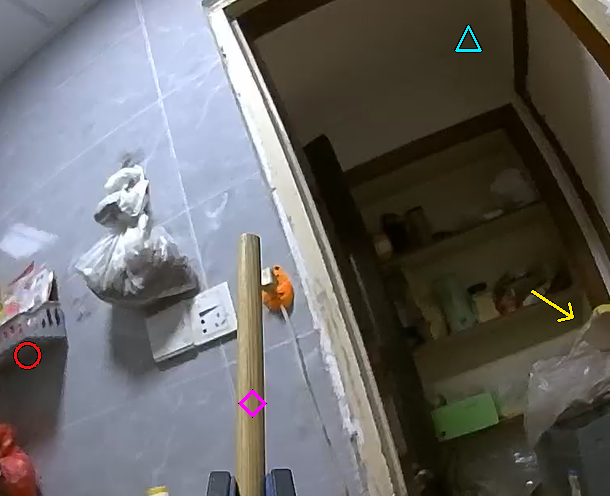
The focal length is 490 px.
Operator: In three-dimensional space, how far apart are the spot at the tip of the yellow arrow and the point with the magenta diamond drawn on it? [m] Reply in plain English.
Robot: A straight line from the spot at the tip of the yellow arrow to the point with the magenta diamond drawn on it would be 2.01 m long.
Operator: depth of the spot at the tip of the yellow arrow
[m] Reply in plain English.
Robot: The distance from the camera to the spot at the tip of the yellow arrow comes out to 1.79 m.
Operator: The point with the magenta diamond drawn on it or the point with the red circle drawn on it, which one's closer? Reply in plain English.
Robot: When the point with the red circle drawn on it and the point with the magenta diamond drawn on it are compared by distance to the camera, the closer is the point with the magenta diamond drawn on it.
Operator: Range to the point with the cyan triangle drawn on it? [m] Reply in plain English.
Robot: The depth of the point with the cyan triangle drawn on it is 1.70 m.
